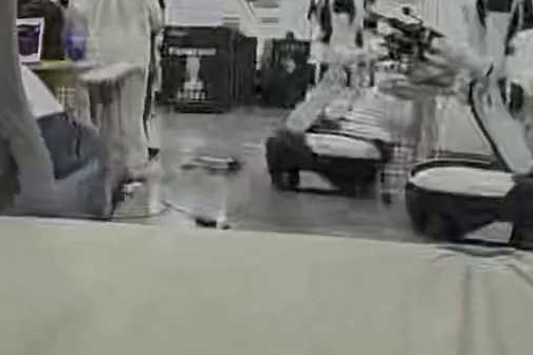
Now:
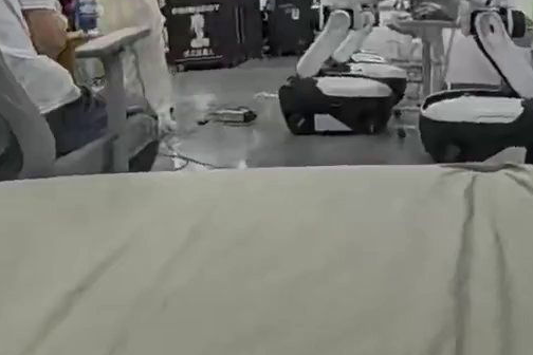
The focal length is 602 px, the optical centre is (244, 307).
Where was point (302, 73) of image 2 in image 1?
[292, 127]
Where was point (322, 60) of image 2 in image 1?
[313, 116]
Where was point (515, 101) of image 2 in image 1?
[506, 176]
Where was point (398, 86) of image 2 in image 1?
[386, 149]
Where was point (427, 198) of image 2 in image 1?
[424, 282]
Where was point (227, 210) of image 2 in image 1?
[197, 278]
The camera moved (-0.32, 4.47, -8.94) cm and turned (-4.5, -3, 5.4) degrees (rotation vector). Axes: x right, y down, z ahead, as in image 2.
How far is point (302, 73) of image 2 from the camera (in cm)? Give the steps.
Match in image 1: (292, 127)
Lens distortion: too large to triangulate
Depth by eye: about 359.4 cm
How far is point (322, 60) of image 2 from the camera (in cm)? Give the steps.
Match in image 1: (313, 116)
Lens distortion: too large to triangulate
Depth by eye: about 352.8 cm
